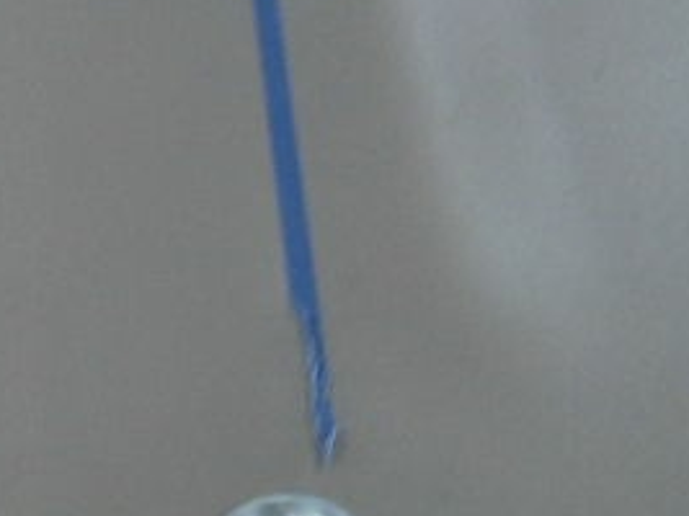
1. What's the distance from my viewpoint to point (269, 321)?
I'd estimate 404 millimeters.
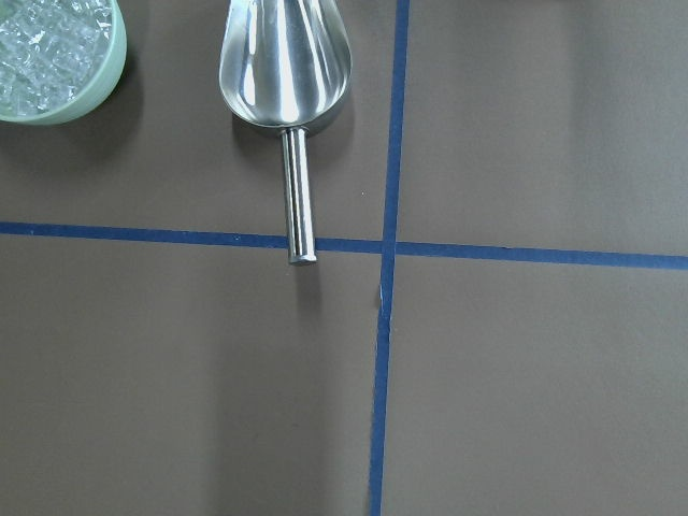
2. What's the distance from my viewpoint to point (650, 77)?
I'd estimate 377 millimeters.
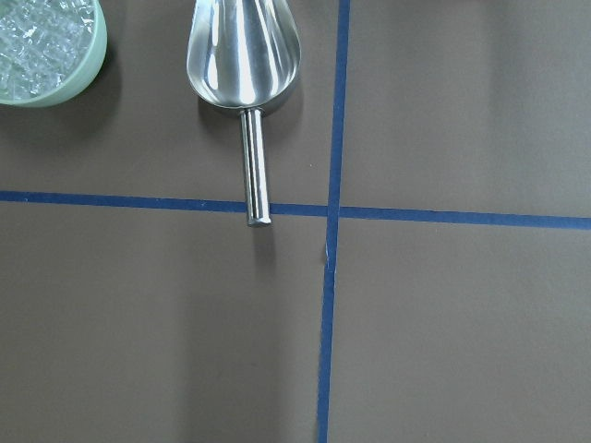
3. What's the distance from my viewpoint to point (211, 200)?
I'd estimate 388 millimeters.
